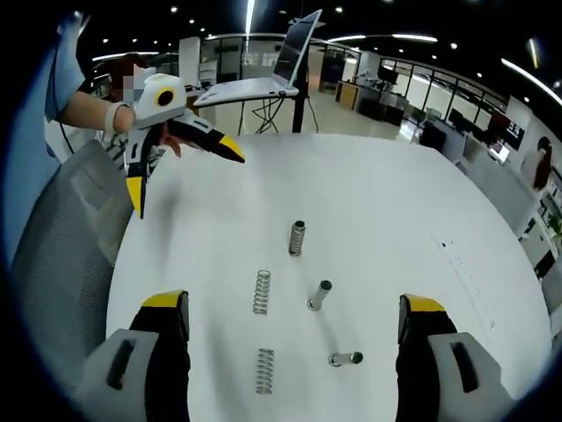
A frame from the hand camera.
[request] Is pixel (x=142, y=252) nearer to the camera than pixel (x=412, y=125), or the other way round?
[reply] pixel (x=142, y=252)
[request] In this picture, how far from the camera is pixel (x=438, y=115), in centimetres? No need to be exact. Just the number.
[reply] 314
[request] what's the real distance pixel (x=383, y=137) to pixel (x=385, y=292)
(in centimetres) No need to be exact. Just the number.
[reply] 354
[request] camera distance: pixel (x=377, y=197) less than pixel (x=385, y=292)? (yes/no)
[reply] No.
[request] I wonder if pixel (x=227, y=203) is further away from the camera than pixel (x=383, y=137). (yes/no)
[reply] No.
